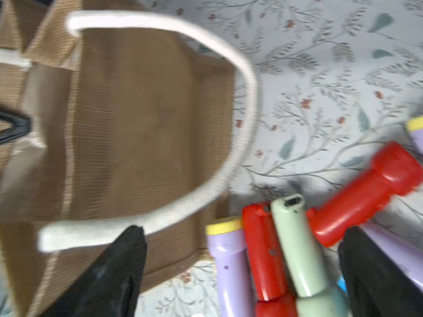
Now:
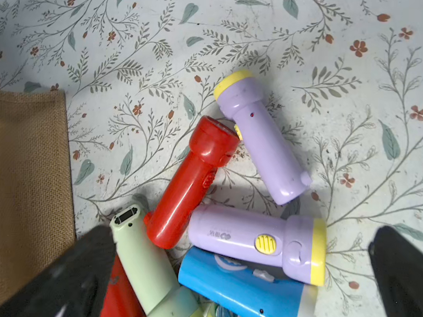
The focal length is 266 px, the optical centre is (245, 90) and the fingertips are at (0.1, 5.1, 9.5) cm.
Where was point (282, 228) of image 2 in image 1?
out of view
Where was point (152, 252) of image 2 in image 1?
[313, 244]
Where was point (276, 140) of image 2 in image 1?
out of view
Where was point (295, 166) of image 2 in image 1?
out of view
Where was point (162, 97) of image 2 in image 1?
[335, 100]
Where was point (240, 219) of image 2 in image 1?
[422, 260]
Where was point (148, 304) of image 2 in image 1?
[305, 289]
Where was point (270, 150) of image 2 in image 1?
out of view
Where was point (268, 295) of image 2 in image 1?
out of view
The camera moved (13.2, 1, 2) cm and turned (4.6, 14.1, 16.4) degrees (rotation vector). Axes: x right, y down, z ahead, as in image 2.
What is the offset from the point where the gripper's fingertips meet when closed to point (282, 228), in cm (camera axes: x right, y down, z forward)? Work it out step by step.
Same point in image 1: out of view, so can't triangulate
Depth by eye ≈ 22.4 cm
Right of the camera ≈ 3.1 cm
Down from the camera ≈ 10.9 cm
From the fingertips = (right, down, depth) - fingertips = (3.1, 10.9, 22.4) - (0.1, 5.1, 9.5) = (3.0, 5.8, 12.9) cm
Between the fingers? no
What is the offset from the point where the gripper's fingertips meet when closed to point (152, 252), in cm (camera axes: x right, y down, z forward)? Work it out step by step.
Same point in image 1: (313, 244)
Lens distortion: small
With the camera's turn undone = (313, 244) rotated by (-4.6, -14.1, -16.4) degrees = (292, 248)
Shift in x = 292 - 152 = 140 px
Pixels from centre = 292 - 245 = 47 px
Depth = (focal length · move right - pixels from centre · move ahead) / shift = (266 · 13.2 - 47 · 2) / 140 = (3511.2 - 94) / 140 = 3417.2 / 140 = 24.4 cm
Right of the camera ≈ -8.6 cm
Down from the camera ≈ 13.9 cm
From the fingertips = (right, down, depth) - fingertips = (-8.6, 13.9, 24.4) - (0.1, 5.1, 9.5) = (-8.7, 8.8, 14.9) cm
Between the fingers? no
